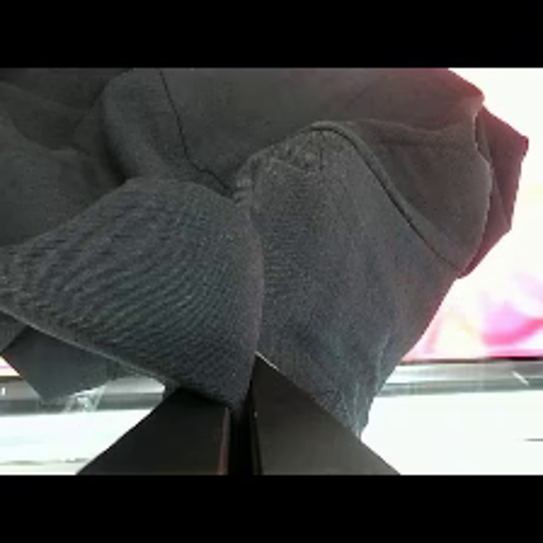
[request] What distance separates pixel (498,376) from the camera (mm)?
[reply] 402 mm
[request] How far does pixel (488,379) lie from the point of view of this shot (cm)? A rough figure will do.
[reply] 40 cm
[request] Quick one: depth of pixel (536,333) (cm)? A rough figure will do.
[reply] 39 cm
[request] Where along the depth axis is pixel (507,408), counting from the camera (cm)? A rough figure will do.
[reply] 41 cm
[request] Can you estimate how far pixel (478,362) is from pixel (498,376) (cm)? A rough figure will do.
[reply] 2 cm
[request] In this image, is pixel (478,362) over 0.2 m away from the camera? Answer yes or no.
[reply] Yes
